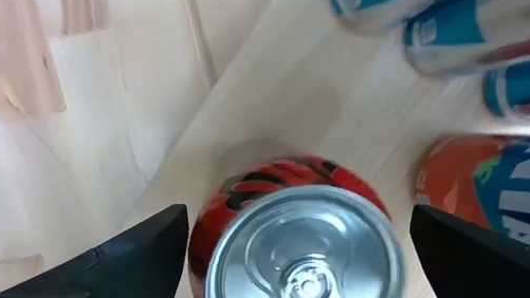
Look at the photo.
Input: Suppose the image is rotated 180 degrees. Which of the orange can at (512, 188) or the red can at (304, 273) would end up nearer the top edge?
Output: the red can
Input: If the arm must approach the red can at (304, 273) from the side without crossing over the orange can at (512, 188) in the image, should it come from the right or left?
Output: left
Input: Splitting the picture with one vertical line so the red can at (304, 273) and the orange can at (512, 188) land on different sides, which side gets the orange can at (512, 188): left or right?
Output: right
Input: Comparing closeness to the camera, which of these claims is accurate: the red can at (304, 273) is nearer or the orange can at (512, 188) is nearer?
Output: the red can is nearer
